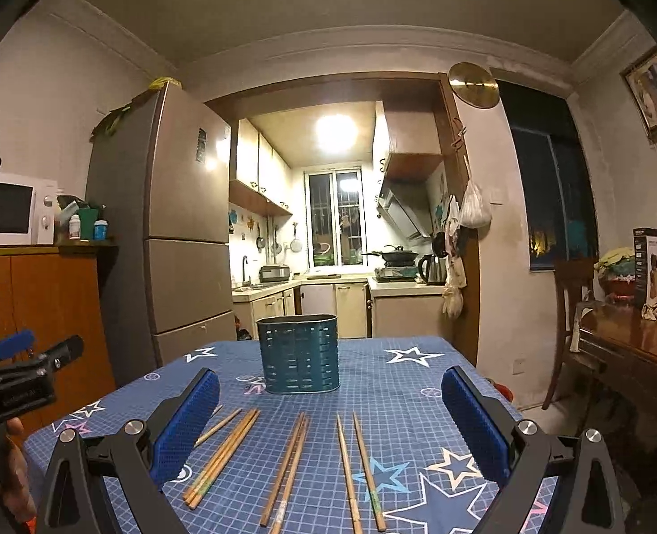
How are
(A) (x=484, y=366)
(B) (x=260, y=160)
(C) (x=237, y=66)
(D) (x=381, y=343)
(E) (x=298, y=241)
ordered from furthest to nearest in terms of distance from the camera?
(E) (x=298, y=241)
(B) (x=260, y=160)
(C) (x=237, y=66)
(A) (x=484, y=366)
(D) (x=381, y=343)

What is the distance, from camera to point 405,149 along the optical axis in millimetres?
1641

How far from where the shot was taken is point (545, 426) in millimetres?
1025

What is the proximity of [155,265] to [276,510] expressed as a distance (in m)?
0.917

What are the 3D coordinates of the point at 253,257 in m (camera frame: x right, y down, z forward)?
(-0.883, -0.122, 3.155)

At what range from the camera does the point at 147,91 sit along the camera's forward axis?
86.1 centimetres

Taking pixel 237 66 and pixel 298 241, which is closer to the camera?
pixel 237 66

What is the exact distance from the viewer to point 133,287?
0.854 m

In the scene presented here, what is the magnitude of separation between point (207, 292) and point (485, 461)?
1246 millimetres

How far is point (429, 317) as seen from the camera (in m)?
1.623

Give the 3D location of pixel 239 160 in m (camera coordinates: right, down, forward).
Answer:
(-0.702, -0.855, 2.007)

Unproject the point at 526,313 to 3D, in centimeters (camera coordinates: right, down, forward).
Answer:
(114.7, 24.5, 127.9)

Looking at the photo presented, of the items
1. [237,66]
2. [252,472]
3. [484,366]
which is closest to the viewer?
[252,472]

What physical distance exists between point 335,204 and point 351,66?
236.8 centimetres

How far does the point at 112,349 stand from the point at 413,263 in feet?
7.198

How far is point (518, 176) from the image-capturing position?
1.280 m

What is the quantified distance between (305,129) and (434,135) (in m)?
1.408

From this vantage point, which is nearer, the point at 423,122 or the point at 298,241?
the point at 423,122

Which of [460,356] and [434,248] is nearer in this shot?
[460,356]

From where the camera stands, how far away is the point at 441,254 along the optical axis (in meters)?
1.493

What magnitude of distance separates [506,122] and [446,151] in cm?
46.8

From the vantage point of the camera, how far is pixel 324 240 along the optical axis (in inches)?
148.47

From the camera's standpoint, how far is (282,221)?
3.649m
